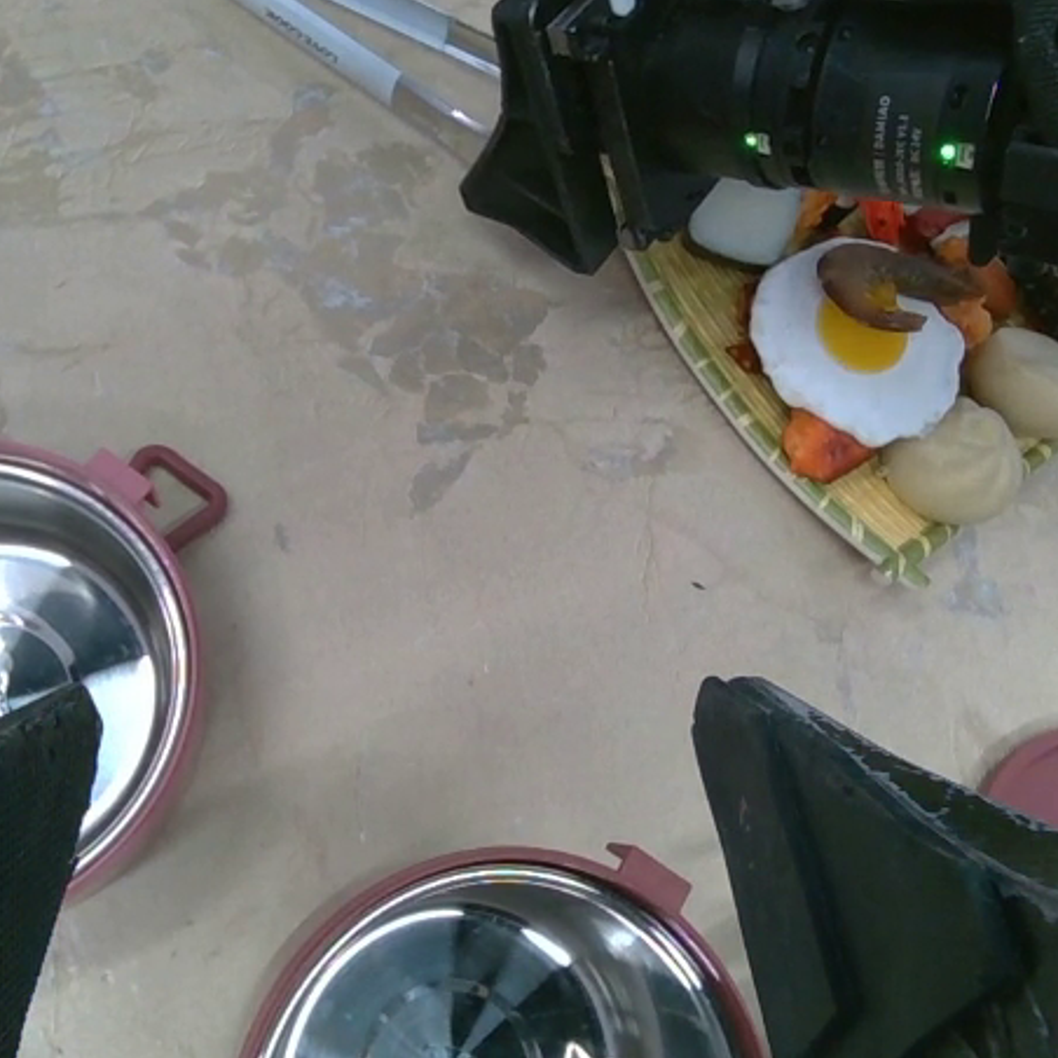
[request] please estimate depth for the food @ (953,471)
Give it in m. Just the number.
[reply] 0.410
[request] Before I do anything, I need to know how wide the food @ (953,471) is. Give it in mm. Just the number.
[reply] 51
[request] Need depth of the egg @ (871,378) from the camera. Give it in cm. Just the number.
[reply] 40.8
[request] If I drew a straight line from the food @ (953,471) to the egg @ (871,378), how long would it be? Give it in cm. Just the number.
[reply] 5.1
